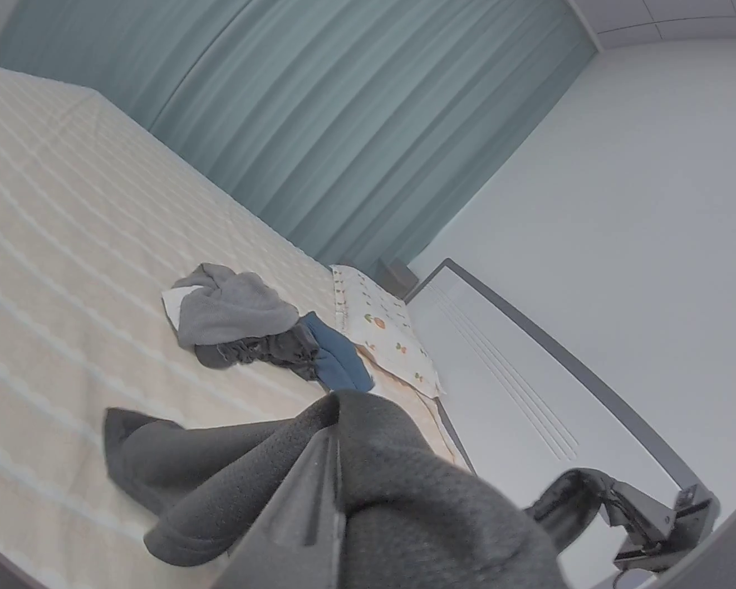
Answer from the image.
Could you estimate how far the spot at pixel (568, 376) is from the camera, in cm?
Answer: 70.9
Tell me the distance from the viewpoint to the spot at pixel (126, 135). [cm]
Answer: 77.8
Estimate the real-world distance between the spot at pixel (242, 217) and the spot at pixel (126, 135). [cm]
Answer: 57.5
